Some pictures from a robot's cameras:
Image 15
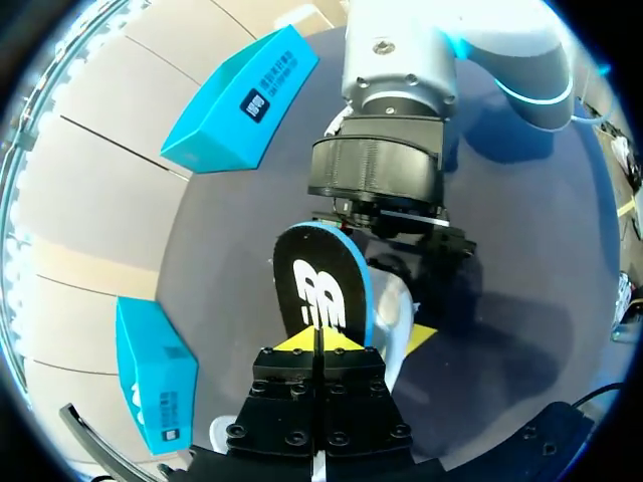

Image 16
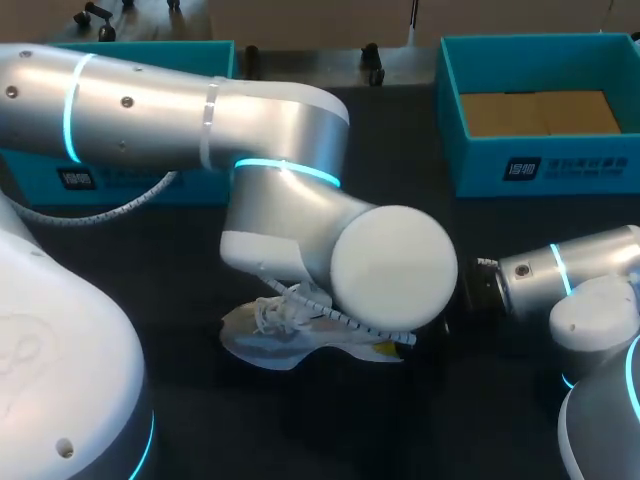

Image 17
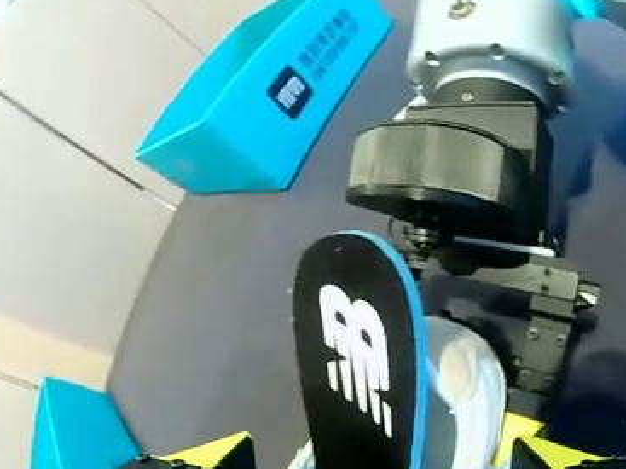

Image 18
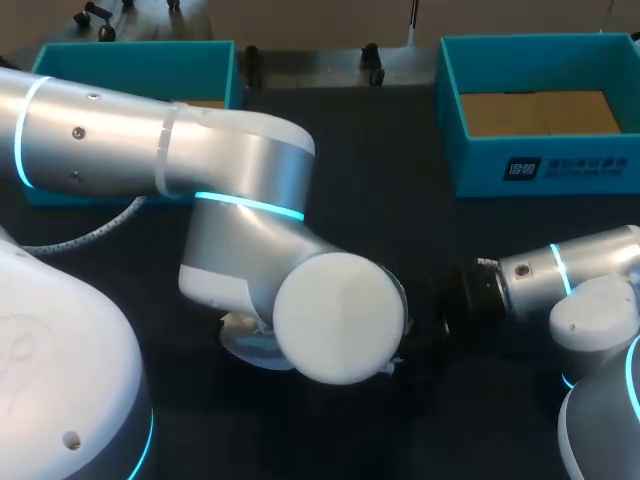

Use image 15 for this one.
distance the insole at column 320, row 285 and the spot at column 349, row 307 1.8 centimetres
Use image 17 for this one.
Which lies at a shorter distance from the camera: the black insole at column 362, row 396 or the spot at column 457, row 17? the black insole at column 362, row 396
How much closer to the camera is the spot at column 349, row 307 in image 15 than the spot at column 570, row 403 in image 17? 5.1 centimetres
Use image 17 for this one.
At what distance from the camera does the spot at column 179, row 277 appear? 53.3 centimetres
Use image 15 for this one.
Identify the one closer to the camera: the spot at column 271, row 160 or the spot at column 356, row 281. the spot at column 356, row 281
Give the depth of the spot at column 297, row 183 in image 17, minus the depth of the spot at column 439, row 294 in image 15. 25.7 centimetres
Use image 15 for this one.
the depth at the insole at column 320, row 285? 11.0 centimetres
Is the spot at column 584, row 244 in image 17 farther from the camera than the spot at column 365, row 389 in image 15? yes
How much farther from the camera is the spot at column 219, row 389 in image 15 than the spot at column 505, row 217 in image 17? 18.3 centimetres
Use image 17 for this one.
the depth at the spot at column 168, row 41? 159.5 centimetres
